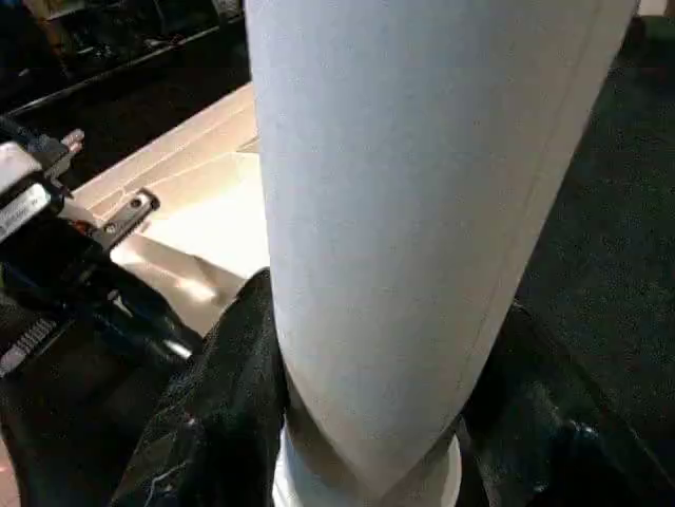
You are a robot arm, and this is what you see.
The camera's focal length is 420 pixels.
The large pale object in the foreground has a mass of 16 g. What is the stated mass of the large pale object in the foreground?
16 g

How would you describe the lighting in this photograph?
The lighting is uneven, with a bright patch on the left and deep shadows across much of the scene.

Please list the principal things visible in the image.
A large pale tapering object, black gripper parts, a cream-coloured surface, dark surroundings

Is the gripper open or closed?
The gripper appears to be partly open, with its dark jaws on either side of a pale object.

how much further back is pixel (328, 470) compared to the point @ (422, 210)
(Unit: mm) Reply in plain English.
Behind the point @ (422, 210), at a greater camera distance, sits pixel (328, 470), by 33 millimetres.

